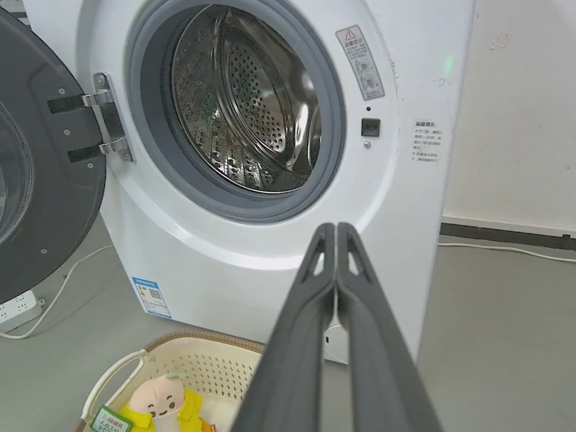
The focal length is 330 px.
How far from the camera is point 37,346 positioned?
0.784m

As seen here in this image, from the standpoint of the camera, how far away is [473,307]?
71.8cm

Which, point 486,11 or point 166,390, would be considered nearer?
point 166,390

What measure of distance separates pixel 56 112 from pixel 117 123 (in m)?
0.079

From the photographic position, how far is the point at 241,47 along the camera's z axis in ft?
2.494

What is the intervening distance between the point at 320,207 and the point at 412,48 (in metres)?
0.236

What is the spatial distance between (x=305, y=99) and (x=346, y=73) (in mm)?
408

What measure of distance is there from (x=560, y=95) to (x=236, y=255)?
810 mm

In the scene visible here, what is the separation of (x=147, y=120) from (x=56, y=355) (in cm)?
58.9

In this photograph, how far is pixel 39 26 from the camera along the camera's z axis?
1.605 ft

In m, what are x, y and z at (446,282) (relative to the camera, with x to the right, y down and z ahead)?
(0.412, 0.175, 0.800)

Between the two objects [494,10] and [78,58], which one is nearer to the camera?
[78,58]

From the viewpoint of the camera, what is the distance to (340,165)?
0.427 metres

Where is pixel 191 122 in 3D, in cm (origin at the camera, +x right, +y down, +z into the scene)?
(-18.1, -17.8, 63.5)

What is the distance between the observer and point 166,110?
1.834 feet

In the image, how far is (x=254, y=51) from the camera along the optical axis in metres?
0.762

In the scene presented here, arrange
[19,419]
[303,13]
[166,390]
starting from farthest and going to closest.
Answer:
[19,419] > [166,390] > [303,13]

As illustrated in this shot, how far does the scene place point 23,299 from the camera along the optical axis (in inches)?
35.05

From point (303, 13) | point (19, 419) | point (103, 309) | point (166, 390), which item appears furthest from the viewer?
point (103, 309)

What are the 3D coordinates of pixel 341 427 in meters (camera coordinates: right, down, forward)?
(0.091, 0.361, 0.539)

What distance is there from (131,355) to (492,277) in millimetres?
824

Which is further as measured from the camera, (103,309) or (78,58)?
(103,309)

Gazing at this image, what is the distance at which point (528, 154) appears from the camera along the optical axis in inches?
29.70
